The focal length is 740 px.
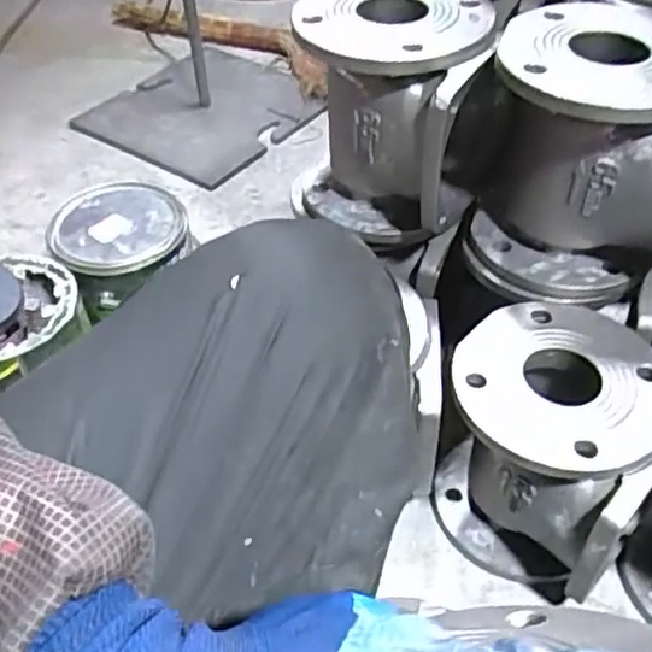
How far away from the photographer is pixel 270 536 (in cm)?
32.5

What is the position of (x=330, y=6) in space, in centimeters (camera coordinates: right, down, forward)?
(0.4, -27.7, 64.4)

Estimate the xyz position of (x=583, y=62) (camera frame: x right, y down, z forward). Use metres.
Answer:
(0.200, -0.204, 0.574)

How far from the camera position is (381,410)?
336 mm

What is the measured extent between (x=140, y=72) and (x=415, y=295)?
0.905m

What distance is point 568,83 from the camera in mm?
552

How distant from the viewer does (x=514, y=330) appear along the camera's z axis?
0.654 metres

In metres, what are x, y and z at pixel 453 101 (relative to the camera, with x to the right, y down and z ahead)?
(0.102, -0.178, 0.590)

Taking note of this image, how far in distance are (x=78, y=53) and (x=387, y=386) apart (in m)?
1.324

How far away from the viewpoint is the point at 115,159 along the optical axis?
1213 millimetres

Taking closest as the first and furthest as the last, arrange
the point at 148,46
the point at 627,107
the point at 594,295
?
the point at 627,107
the point at 594,295
the point at 148,46

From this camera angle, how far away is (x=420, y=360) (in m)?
0.640

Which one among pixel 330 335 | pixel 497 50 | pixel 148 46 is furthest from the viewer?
pixel 148 46

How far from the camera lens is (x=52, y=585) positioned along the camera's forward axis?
0.695 feet

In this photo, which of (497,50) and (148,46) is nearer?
(497,50)

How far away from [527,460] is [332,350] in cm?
30.4

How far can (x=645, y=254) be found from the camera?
2.174 feet

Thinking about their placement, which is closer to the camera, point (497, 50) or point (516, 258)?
point (497, 50)

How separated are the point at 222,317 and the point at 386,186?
434 mm

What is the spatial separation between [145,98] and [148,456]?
3.619ft

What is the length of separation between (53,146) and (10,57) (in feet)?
0.963

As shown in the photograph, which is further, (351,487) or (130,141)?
(130,141)

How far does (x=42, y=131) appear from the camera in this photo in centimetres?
125.8
